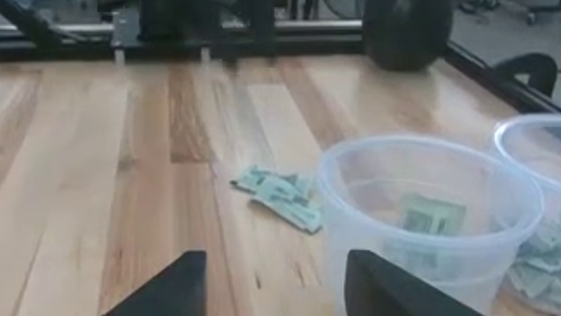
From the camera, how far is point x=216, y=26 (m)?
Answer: 0.394 metres
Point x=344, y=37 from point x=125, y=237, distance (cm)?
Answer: 49.2 centimetres
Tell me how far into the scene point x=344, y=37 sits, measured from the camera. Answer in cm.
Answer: 77.4 centimetres
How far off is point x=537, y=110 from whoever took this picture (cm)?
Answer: 59.5 centimetres
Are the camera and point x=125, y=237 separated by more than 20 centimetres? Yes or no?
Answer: yes
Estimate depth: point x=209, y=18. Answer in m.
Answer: 0.387 metres
